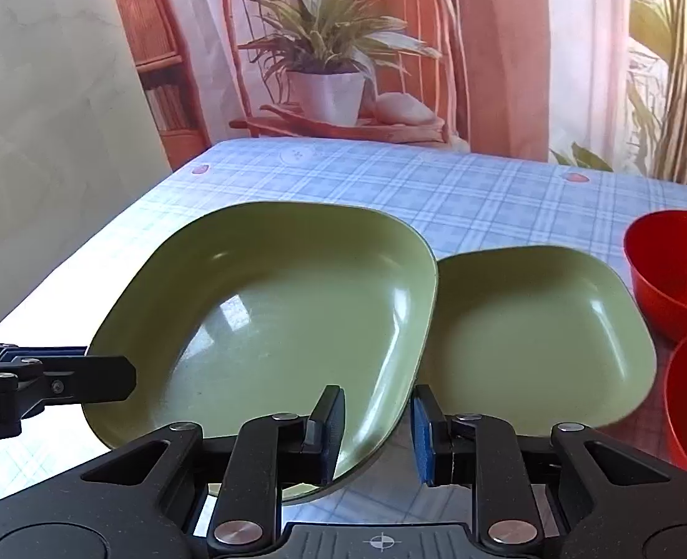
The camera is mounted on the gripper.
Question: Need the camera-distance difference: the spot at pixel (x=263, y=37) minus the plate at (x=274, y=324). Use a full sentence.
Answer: The camera's distance to the spot at pixel (x=263, y=37) is greater than its distance to the plate at (x=274, y=324) by 46.3 centimetres.

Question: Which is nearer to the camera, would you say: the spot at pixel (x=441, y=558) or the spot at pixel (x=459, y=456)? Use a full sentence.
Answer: From the camera's viewpoint, the closer of the spot at pixel (x=441, y=558) and the spot at pixel (x=459, y=456) is the spot at pixel (x=441, y=558).

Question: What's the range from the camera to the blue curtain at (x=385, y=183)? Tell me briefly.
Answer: I don't see any blue curtain in this image.

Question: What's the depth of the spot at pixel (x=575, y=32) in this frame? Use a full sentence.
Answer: Seen from the camera, the spot at pixel (x=575, y=32) lies at a depth of 42.5 centimetres.

